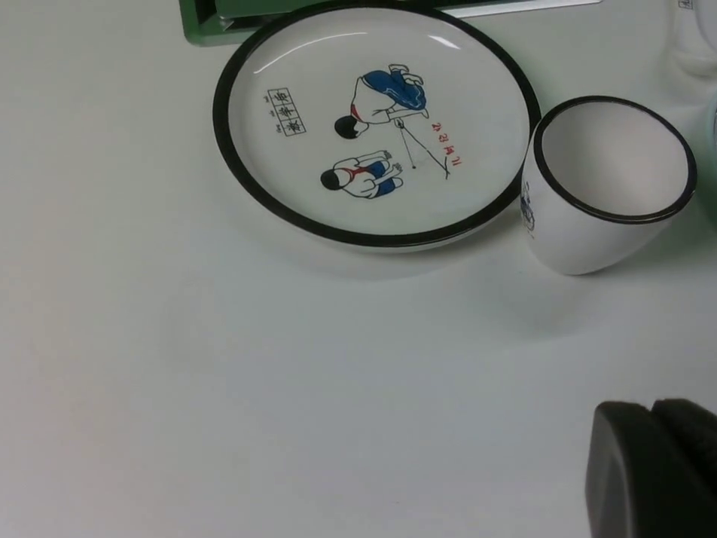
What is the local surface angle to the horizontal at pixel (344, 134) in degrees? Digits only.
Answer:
1
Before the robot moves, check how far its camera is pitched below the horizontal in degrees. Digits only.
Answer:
59
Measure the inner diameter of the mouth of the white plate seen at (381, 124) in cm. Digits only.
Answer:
17.5
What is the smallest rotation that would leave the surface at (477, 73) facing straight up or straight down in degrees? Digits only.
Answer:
29
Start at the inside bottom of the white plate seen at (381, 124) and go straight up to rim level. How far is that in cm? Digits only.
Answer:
1.8
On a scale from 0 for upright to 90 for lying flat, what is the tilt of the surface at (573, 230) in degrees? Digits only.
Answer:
11
